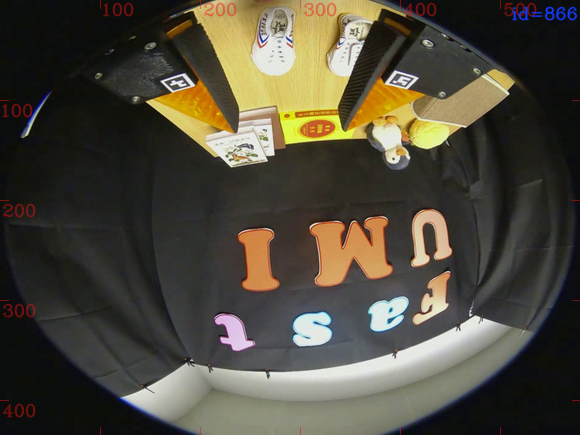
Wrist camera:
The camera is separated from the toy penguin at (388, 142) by 59.1 cm.
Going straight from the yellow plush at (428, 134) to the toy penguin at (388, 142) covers 17.4 cm.
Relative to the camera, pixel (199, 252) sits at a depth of 84.0 cm.
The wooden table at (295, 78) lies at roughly 37.6 cm from the camera.
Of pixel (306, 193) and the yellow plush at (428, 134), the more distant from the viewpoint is pixel (306, 193).
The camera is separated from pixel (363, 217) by 83.0 cm.
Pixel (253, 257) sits 83.2 cm from the camera.
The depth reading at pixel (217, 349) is 79.9 cm.
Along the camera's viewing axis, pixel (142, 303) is 67.5 cm out.
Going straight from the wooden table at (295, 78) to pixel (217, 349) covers 136.4 cm.
